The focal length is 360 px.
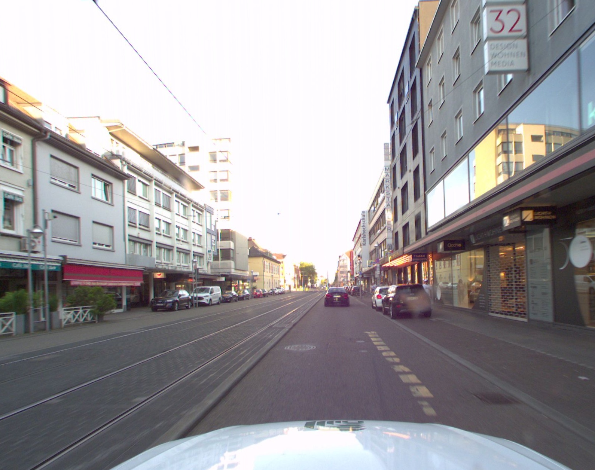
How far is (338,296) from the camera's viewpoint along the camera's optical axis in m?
25.6

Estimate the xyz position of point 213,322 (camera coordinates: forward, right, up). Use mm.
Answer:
(15960, -3588, -3829)

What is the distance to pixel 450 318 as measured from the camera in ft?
47.0

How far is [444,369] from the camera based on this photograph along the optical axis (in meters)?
6.14

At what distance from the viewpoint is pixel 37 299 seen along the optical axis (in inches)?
648

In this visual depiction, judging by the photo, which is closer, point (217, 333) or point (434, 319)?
point (217, 333)

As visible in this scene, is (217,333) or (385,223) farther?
(385,223)

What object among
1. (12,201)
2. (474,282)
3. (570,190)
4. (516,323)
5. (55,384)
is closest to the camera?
(55,384)

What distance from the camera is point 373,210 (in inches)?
2254

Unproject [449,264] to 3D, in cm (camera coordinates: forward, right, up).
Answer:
(2331, 1020, -195)

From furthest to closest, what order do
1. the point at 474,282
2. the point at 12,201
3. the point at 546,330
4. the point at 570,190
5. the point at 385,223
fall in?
the point at 385,223 > the point at 474,282 > the point at 12,201 > the point at 546,330 > the point at 570,190

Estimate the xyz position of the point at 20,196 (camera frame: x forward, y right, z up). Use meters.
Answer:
(20.83, -14.30, 1.83)

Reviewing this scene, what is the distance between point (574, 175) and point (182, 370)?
27.6 ft

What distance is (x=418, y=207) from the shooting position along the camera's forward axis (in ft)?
86.5

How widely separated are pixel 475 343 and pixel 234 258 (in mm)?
56185

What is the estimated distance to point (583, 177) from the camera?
712cm

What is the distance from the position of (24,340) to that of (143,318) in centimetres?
948

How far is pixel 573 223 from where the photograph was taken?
33.7 feet

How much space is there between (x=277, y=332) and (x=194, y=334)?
2.71 metres

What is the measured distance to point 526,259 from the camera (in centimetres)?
1155

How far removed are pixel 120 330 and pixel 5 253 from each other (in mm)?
6758

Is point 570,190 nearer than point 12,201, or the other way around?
point 570,190

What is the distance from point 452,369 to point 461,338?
12.3 ft
